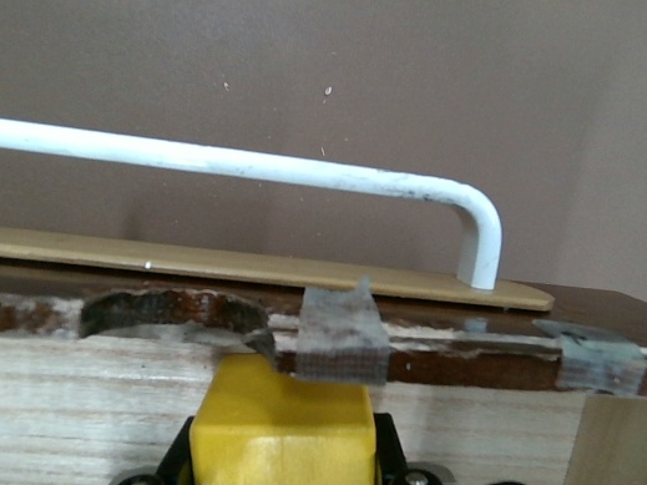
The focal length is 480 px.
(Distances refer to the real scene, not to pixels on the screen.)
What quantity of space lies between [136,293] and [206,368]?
0.07 m

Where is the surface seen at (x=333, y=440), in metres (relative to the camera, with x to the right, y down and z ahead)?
(0.003, 0.053, 0.127)

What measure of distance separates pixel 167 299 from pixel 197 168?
0.04 metres

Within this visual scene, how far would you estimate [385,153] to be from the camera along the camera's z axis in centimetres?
28.0

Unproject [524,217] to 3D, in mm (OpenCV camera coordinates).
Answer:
(124, -15, 299)

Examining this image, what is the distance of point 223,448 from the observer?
0.416ft

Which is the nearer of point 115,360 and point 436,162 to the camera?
point 115,360

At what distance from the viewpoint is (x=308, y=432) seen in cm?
12.7

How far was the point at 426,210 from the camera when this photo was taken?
0.29 meters

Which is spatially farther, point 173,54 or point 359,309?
point 173,54

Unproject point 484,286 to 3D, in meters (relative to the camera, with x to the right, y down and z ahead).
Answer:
(0.047, 0.013, 0.140)

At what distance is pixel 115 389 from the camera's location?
16.3 centimetres

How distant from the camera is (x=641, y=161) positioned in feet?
0.98

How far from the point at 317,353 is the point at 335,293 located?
20 millimetres

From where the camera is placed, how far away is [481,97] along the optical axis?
0.918 ft

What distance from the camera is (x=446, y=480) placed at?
0.459 feet

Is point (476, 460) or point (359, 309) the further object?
point (476, 460)

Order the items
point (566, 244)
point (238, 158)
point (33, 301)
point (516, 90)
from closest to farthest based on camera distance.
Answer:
point (33, 301) < point (238, 158) < point (516, 90) < point (566, 244)

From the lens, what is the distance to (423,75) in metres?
0.27

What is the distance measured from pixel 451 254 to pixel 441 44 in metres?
0.12

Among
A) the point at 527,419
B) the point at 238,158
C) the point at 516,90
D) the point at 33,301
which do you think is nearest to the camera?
the point at 33,301

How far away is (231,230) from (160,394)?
0.13m

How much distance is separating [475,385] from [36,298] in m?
0.09
